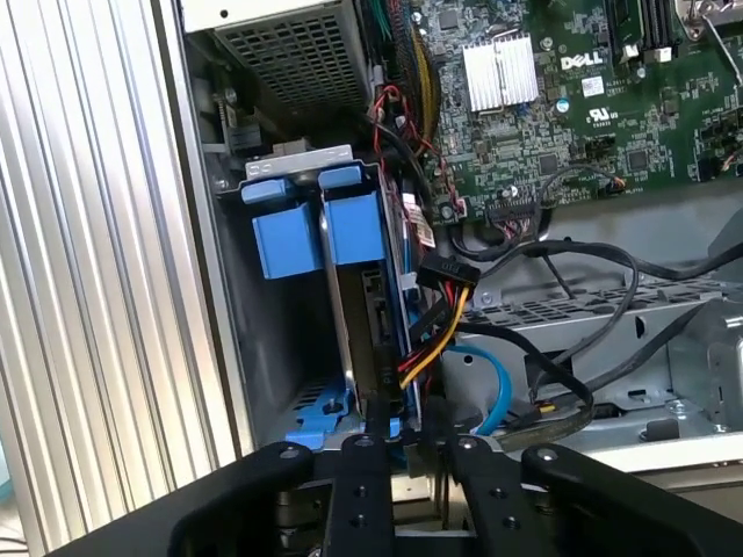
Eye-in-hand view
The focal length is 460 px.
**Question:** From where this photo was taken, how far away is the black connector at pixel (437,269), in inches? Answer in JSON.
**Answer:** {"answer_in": 7.1}

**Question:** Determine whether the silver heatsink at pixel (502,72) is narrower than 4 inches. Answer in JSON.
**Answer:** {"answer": true}

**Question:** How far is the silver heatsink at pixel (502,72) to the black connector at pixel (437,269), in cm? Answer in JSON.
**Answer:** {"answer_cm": 19.2}

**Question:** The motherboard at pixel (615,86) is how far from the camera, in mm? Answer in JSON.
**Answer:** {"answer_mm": 304}

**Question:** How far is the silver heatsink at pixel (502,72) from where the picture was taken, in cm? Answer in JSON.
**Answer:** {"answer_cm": 30.2}

